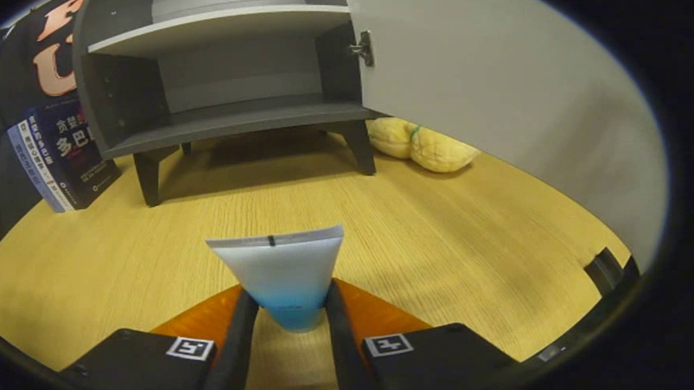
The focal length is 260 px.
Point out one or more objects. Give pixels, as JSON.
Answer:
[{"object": "tube", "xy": [283, 267]}, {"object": "open cabinet", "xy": [220, 52]}, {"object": "book", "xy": [72, 155]}]

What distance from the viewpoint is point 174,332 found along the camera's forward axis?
2.96 inches

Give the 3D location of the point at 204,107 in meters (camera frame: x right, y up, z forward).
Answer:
(-0.373, 0.281, 0.595)

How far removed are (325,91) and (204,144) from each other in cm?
36.3

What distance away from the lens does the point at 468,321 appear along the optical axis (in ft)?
0.650

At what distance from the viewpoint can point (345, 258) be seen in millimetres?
271

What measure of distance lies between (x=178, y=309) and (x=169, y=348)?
0.184 metres

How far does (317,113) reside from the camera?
385mm

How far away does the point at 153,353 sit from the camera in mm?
52

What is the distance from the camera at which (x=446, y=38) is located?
7.76 inches

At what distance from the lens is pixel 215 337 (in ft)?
0.261

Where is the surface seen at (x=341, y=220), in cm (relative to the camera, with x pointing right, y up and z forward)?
(-0.7, -3.7, 33.9)

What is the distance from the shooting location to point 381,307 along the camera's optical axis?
0.117 metres
